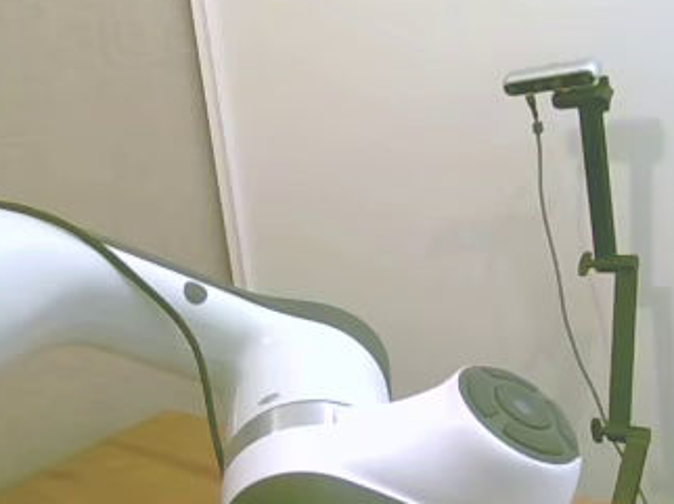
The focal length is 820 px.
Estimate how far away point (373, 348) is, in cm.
48.3
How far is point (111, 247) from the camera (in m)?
0.441
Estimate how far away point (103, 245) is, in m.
0.435
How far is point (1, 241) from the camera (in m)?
0.363
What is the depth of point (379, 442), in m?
0.386
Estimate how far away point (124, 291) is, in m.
0.437
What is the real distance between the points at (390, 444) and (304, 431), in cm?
4.2
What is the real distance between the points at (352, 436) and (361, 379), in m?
0.059
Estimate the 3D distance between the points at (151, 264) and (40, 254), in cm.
7.7
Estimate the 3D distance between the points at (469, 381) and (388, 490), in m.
0.067
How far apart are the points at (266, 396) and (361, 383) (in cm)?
5.2
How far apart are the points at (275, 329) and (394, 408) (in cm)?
9.9
